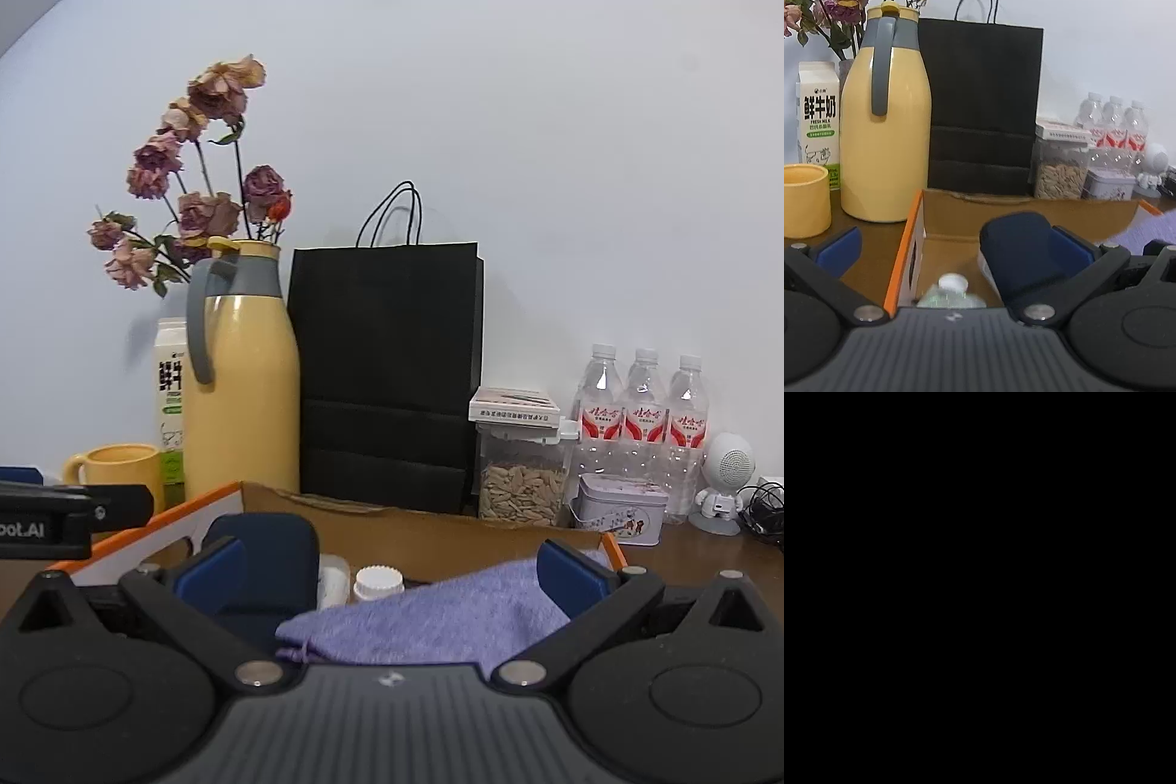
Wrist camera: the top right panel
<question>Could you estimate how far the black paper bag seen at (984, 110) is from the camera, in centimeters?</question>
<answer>51.9cm.</answer>
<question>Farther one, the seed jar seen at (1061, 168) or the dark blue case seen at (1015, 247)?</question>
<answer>The seed jar.</answer>
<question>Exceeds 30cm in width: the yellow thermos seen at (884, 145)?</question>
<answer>Nope.</answer>
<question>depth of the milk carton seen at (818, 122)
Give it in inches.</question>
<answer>18.1in.</answer>
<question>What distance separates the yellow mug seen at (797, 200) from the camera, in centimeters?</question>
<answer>32.0cm.</answer>
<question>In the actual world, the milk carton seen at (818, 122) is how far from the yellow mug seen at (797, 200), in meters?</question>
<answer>0.183m.</answer>
